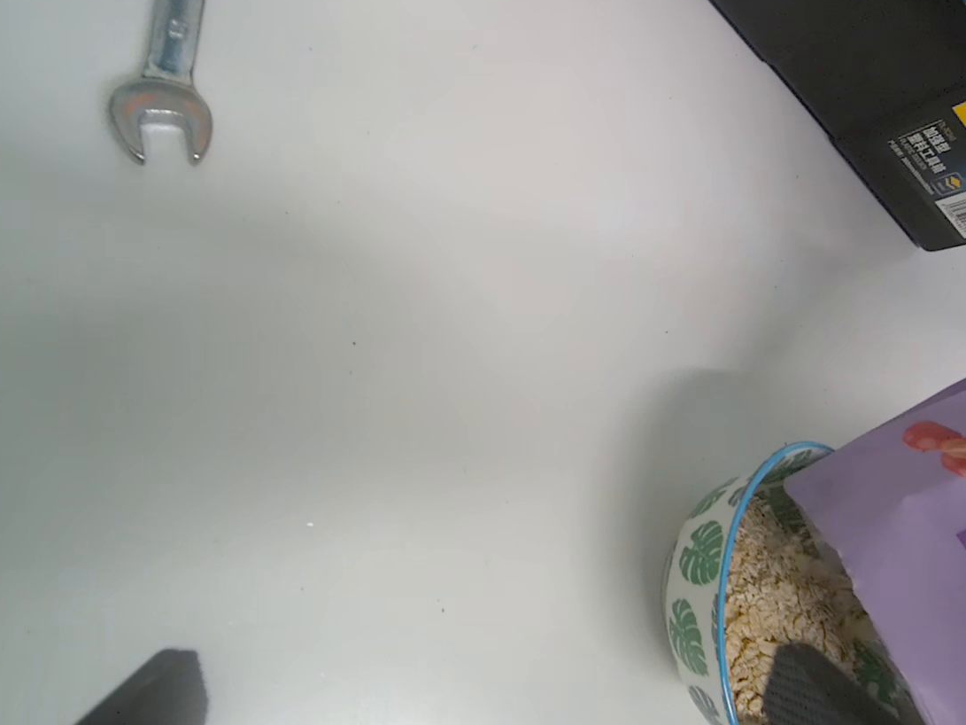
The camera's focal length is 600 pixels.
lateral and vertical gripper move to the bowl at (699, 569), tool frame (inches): 3.0 to the right, 3.0 down
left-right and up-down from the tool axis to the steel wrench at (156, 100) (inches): 3.8 to the left, 2.6 up
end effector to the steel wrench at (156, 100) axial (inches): 4.8
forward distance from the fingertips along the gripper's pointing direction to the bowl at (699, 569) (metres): 0.088
